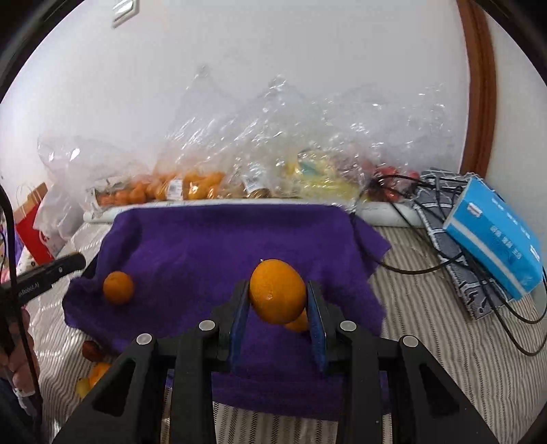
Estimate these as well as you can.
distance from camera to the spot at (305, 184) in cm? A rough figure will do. 27
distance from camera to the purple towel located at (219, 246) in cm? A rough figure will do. 26
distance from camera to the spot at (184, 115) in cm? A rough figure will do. 31
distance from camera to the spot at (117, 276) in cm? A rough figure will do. 18
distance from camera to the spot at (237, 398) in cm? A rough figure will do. 11
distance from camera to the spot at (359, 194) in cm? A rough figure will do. 24
